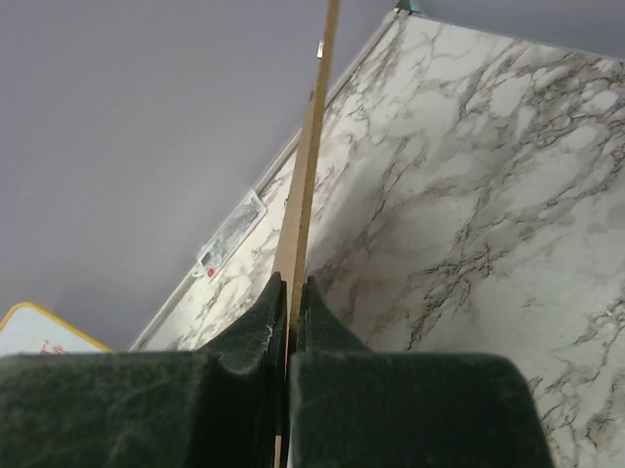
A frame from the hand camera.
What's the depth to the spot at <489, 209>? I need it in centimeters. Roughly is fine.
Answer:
Approximately 42 centimeters.
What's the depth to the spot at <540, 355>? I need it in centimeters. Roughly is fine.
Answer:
Approximately 34 centimeters.
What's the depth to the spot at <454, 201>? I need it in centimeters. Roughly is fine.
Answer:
Approximately 45 centimeters.
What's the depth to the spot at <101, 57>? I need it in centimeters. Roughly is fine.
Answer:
Approximately 49 centimeters.
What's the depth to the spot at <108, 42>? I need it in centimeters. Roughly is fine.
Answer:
Approximately 49 centimeters.
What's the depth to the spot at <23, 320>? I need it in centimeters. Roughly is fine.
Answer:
Approximately 57 centimeters.
